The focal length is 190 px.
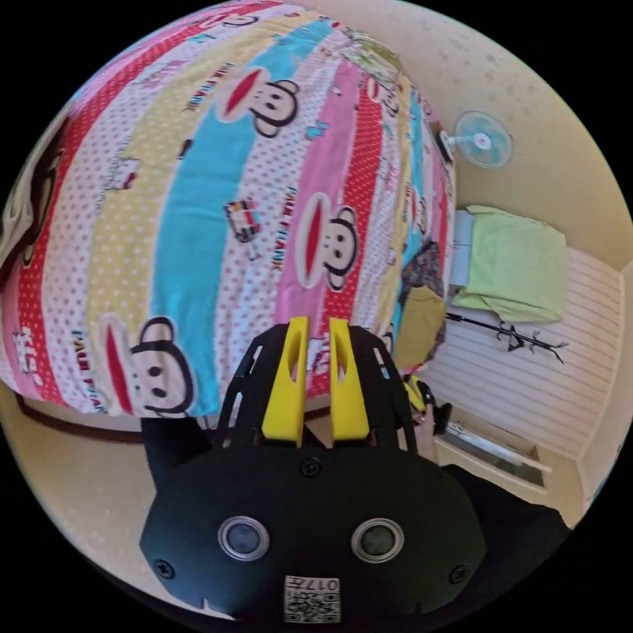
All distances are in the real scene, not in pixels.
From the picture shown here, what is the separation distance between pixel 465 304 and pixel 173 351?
2337 millimetres

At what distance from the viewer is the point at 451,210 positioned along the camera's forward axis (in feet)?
2.848

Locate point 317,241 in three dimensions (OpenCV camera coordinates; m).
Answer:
(-0.005, -0.181, 0.390)

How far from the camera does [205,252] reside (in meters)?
0.260

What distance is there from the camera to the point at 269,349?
0.312 ft

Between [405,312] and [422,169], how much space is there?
2.289ft

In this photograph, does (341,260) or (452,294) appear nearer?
(341,260)

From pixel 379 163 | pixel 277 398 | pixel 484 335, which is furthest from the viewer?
pixel 484 335

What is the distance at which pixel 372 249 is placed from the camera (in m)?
0.504

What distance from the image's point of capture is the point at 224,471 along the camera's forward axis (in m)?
0.042

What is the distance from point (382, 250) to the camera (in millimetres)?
530

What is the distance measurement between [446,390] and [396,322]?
7.355ft

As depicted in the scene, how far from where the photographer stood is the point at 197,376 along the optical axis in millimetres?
284

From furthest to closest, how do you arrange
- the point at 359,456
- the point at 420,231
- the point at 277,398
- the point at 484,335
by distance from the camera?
1. the point at 484,335
2. the point at 420,231
3. the point at 277,398
4. the point at 359,456

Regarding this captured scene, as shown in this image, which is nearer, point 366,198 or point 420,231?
point 366,198

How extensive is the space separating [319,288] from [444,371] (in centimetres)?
255.4

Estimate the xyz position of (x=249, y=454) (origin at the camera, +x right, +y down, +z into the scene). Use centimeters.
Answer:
(-2.2, 4.2, 4.8)

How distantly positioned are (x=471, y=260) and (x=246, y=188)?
2121 mm

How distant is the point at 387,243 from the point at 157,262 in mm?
591

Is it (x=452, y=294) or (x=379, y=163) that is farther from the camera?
(x=452, y=294)

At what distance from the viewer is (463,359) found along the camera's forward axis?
76.87 inches

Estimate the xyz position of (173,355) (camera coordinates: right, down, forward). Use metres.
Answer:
(-0.247, 0.053, 0.256)

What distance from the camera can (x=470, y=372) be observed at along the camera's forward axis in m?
1.875
